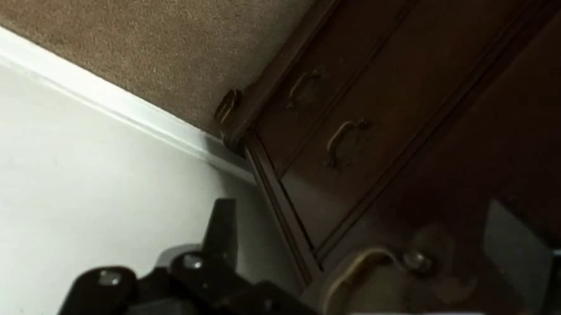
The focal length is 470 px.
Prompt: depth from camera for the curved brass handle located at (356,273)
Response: around 23.2 centimetres

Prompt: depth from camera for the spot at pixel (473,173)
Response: around 39.8 centimetres

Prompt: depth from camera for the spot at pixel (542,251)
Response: around 12.9 centimetres

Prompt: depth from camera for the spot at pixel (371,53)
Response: around 60.6 centimetres

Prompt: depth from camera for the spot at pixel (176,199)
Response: around 67.7 centimetres

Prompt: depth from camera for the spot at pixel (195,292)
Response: around 10.3 centimetres

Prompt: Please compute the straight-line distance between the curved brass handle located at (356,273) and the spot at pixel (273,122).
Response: around 52.2 centimetres

